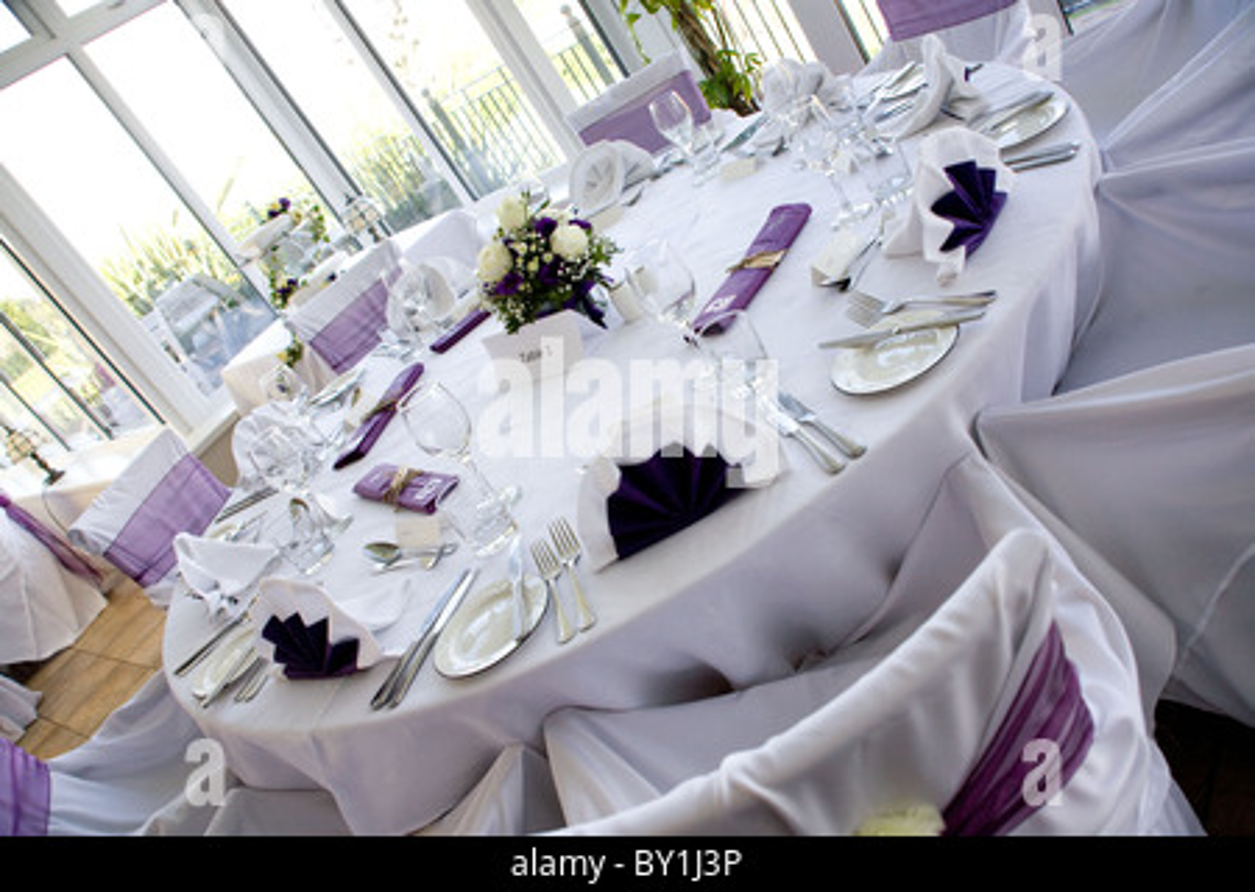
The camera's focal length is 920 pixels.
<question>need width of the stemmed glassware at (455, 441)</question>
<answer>7.3cm</answer>
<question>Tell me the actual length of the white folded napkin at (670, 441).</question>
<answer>22.3cm</answer>
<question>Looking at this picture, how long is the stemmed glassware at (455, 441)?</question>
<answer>23.5cm</answer>
